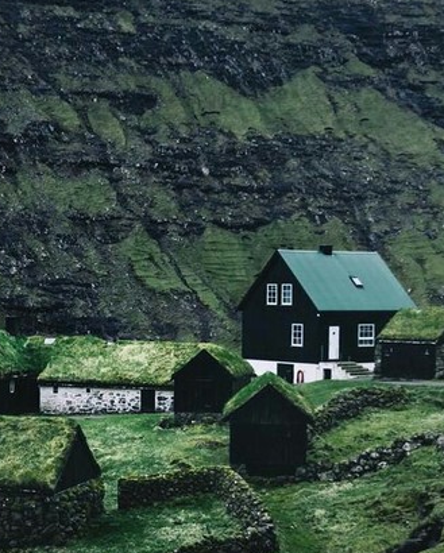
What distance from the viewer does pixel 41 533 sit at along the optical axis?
45.4 meters

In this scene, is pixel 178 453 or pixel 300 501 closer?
pixel 300 501

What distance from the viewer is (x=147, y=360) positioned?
79483 millimetres

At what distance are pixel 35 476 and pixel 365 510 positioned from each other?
11.9 meters

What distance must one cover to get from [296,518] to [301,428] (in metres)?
6.77

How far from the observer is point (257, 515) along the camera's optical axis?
45021 millimetres

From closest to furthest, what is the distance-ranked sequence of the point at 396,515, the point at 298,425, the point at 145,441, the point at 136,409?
the point at 396,515 < the point at 298,425 < the point at 145,441 < the point at 136,409

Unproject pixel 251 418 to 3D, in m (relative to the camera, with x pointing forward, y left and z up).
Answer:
(53.45, -1.21, -5.91)

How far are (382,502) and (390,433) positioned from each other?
1056cm

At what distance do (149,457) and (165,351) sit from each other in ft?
66.2

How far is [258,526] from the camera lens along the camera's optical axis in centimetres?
4422

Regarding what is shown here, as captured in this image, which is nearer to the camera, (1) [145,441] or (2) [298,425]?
(2) [298,425]

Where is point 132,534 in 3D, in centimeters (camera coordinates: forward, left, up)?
(4566, 319, -916)

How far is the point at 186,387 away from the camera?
77.4 m

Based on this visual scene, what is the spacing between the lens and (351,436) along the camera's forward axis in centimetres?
5768

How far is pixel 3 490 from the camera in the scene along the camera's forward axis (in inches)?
1796

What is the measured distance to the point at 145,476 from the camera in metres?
50.1

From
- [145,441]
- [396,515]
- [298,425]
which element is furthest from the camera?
[145,441]

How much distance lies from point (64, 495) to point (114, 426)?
2434 cm

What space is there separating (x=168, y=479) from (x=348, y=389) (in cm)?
1944

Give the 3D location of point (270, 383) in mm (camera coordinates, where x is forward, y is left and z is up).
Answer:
(53532, -2009, -4465)

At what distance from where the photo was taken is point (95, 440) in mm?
65824

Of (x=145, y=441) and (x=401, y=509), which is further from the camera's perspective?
(x=145, y=441)
